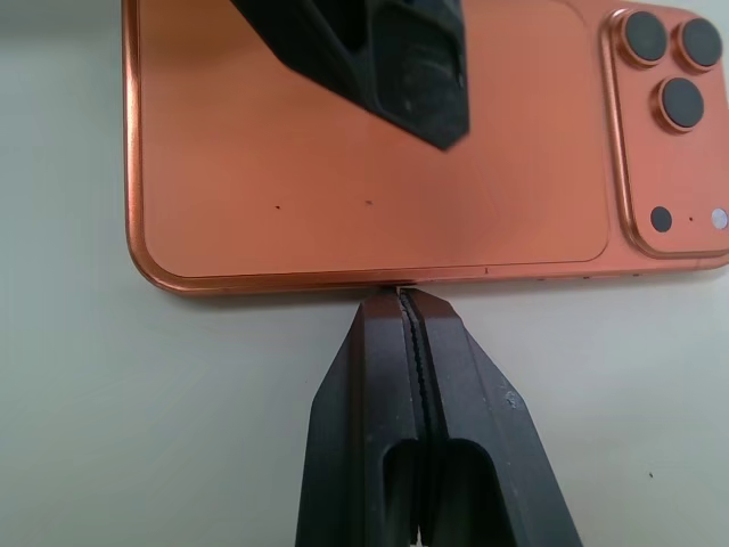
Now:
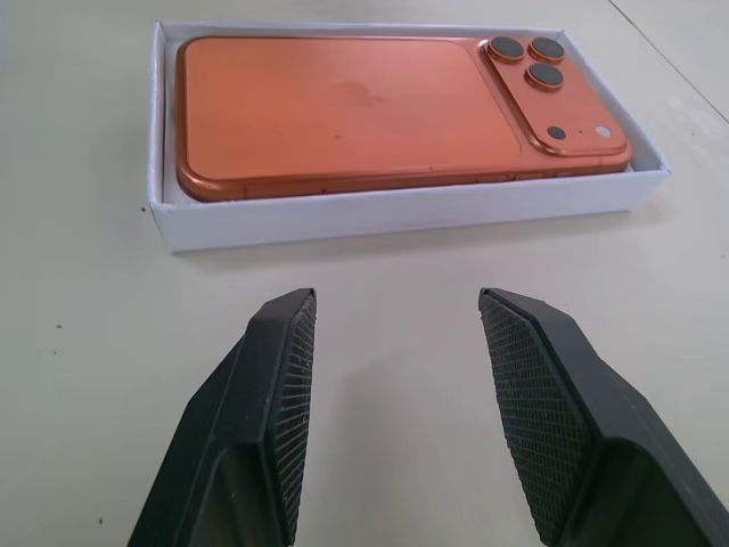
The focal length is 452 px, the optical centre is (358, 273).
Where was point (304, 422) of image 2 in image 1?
on the gripper
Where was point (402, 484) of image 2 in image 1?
out of view
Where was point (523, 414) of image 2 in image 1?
on the gripper
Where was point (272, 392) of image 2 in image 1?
on the gripper
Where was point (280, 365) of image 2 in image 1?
on the gripper
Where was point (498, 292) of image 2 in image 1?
on the gripper
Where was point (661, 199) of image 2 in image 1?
out of view
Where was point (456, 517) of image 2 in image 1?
out of view
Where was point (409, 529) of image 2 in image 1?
out of view
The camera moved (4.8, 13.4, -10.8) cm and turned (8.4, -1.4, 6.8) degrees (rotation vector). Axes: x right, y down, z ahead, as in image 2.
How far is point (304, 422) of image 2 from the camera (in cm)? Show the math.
Same point in image 1: it moves with the camera, so can't triangulate
Estimated depth ≈ 7.8 cm
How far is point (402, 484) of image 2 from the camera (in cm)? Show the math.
Same point in image 1: out of view, so can't triangulate
Estimated depth ≈ 9.8 cm
